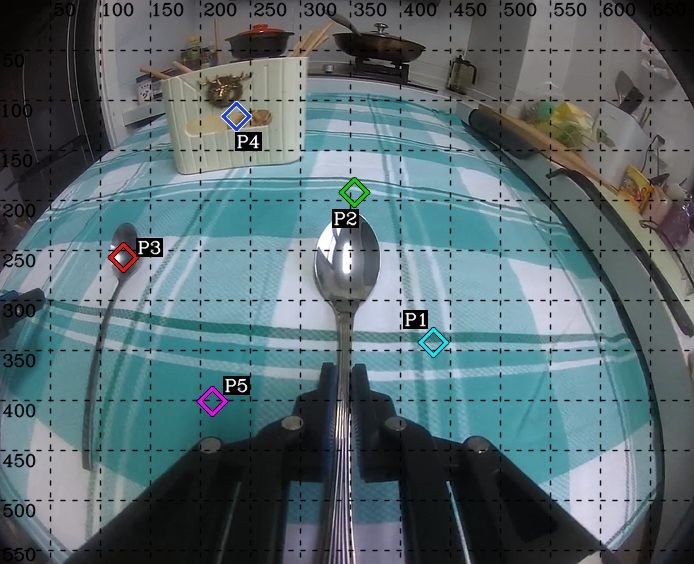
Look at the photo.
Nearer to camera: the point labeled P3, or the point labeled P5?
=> the point labeled P5
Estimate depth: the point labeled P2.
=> 0.234 m
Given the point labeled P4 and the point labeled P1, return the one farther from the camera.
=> the point labeled P4
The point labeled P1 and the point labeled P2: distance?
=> 0.159 m
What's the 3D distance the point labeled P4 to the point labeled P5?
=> 0.263 m
